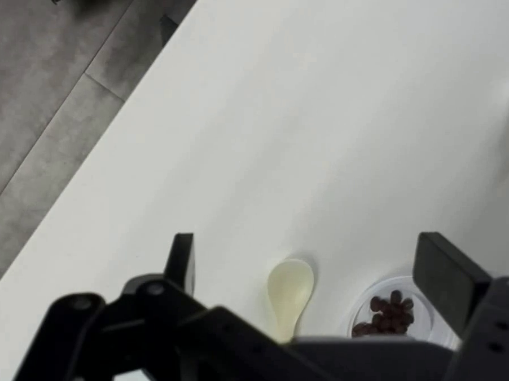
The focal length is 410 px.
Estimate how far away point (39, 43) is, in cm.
103.7
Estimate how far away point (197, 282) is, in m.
0.307
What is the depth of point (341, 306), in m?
0.326
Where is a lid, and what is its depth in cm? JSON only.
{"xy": [430, 329], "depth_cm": 34.0}
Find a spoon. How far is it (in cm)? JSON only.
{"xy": [290, 282], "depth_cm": 31.6}
